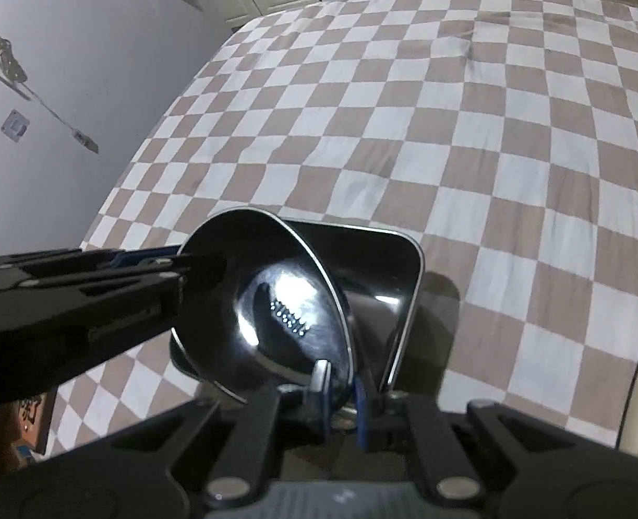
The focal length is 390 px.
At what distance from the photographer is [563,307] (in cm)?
19.3

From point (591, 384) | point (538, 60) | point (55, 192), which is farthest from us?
point (55, 192)

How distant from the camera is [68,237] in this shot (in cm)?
80.0

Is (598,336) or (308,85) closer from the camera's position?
(598,336)

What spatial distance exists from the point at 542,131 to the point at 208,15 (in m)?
1.111

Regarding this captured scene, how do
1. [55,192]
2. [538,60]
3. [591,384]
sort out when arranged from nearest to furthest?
[591,384] < [538,60] < [55,192]

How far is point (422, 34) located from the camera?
371mm

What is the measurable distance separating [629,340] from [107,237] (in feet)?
1.655

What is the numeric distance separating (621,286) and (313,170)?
9.91 inches

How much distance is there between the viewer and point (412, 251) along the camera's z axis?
8.00 inches

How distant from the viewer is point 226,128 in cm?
41.8

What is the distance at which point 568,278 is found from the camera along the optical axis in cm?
20.0

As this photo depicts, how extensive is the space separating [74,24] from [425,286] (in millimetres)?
978

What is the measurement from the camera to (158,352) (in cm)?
30.0

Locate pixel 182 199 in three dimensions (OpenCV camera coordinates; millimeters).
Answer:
(-142, -63, 385)

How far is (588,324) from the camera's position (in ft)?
0.596

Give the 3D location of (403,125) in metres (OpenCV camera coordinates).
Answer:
(0.070, -0.115, 0.311)

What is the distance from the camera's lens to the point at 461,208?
252 millimetres

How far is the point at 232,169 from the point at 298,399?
0.315 meters

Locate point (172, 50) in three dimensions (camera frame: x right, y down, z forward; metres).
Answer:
(-0.417, -0.592, 0.925)

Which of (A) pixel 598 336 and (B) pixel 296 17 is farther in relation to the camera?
(B) pixel 296 17

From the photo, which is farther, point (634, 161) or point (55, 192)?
point (55, 192)

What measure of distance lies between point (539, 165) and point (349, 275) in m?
0.160
